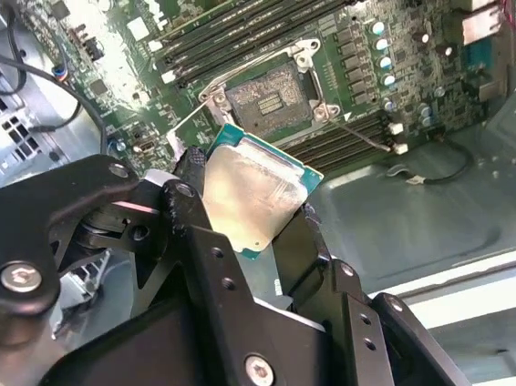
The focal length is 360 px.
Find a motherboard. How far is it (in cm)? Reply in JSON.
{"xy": [292, 72], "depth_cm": 28.2}
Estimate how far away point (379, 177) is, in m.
0.320
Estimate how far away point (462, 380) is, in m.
0.089
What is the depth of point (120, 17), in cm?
26.5
